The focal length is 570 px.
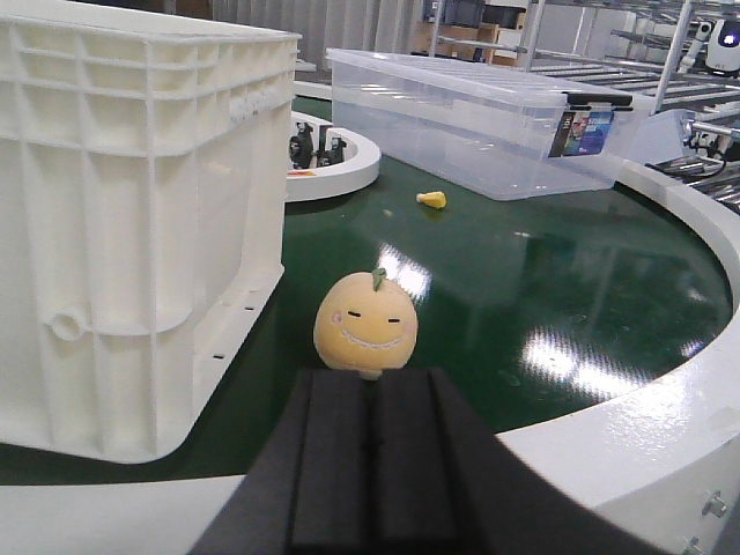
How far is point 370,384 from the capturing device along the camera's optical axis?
109 millimetres

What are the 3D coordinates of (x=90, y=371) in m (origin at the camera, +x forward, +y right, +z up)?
(0.298, -0.144, -0.057)

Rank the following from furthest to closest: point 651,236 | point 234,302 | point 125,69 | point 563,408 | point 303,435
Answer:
1. point 651,236
2. point 234,302
3. point 563,408
4. point 125,69
5. point 303,435

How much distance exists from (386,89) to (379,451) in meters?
1.077

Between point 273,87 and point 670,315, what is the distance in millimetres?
450

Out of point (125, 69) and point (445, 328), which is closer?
point (125, 69)

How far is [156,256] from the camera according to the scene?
0.890ft

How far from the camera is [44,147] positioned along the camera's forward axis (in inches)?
9.69

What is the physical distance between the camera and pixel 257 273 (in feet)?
1.700

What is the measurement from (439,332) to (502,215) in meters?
0.390

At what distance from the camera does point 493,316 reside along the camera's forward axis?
1.772ft

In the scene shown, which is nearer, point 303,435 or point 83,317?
point 303,435

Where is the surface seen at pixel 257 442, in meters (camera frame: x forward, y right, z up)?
(0.346, -0.068, -0.109)

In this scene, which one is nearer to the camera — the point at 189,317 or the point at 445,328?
the point at 189,317

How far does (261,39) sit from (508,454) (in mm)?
338

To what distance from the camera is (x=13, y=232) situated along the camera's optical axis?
10.28 inches

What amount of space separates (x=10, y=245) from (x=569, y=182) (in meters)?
0.915

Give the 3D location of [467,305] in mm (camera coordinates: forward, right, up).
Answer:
(555, 96, -43)

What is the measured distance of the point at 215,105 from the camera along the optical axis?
301 mm

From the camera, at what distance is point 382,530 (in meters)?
0.075

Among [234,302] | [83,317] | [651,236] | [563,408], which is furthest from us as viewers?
[651,236]

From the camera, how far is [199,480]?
272 mm

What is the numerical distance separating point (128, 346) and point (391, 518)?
24.7cm
